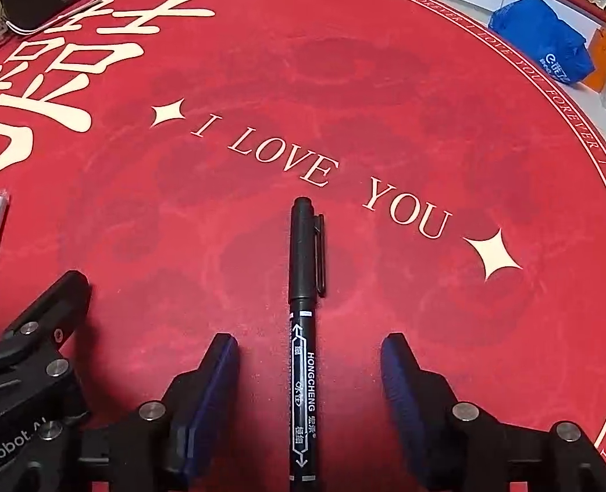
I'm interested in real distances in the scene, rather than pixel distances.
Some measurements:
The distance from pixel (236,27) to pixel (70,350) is 264 mm.
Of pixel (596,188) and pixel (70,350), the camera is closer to pixel (70,350).
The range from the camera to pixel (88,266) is 145 mm.
